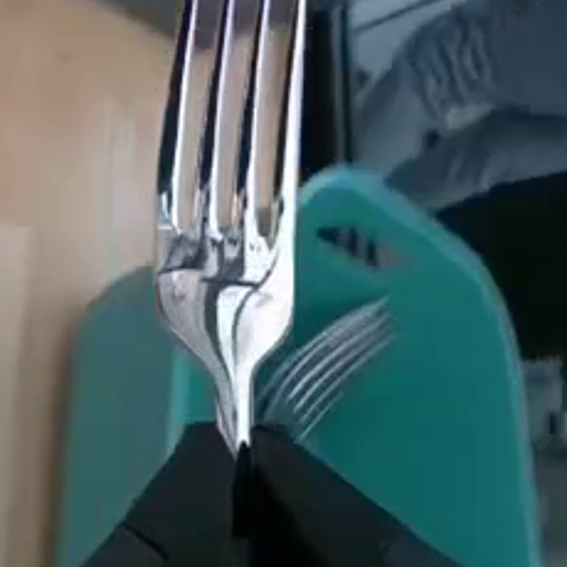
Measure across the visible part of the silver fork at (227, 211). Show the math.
Real size ≈ 2.1 cm
Opposite edges: (155, 208), (293, 214)
Size in the image = √((293 − 155)² + (214 − 208)²) = 138 px
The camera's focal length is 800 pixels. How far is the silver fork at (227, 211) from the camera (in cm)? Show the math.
Distance from the camera = focal length × real size ÷ size in the image = 800 × 2.1 ÷ 138 = 12.2 cm
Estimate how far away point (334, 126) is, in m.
0.335
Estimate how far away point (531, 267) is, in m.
2.088
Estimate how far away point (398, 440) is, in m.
0.276
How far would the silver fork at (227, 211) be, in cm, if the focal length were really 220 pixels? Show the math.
Distance from the camera = focal length × real size ÷ size in the image = 220 × 2.1 ÷ 138 = 3.3 cm
